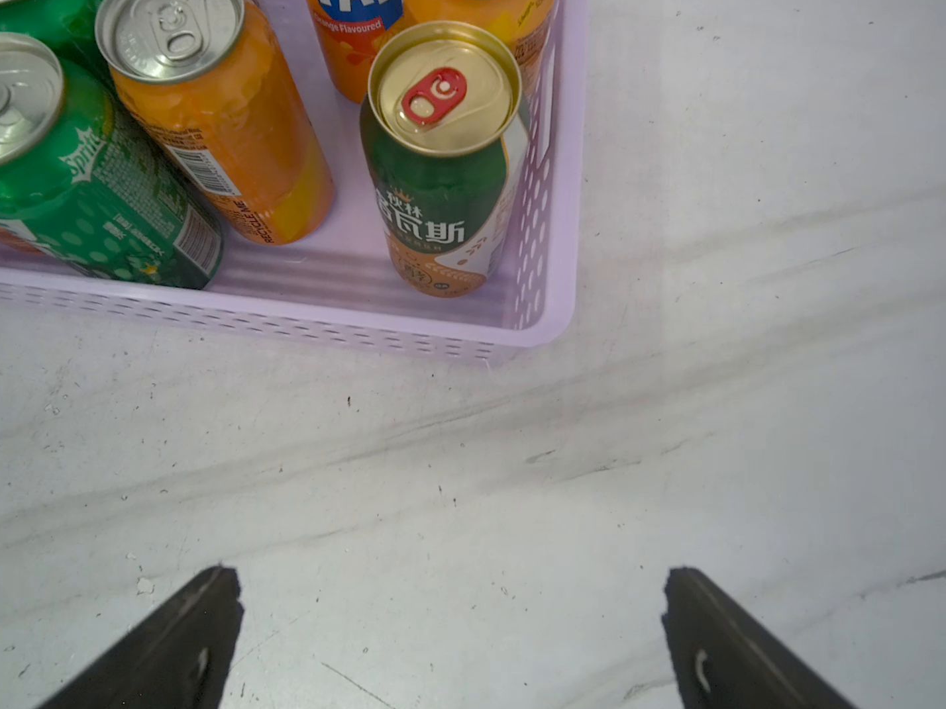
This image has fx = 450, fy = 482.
Query: distance left right from fingers to the dark green can at 16,127?
A. right: 6.0 inches
B. left: 6.0 inches
Result: B
Query: Robot, how far forward along the gripper's pointing direction is the lilac basket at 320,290 from your fingertips?
A. 7.2 inches
B. 3.5 inches
C. 1.7 inches
D. 0.8 inches
Result: A
Query: Which way should I jog the tool to line it up with the orange can at 188,44, left or right?
A. left
B. right
Result: A
Query: Right or left: which way to slide the gripper toward the lilac basket?
A. left
B. right
Result: A
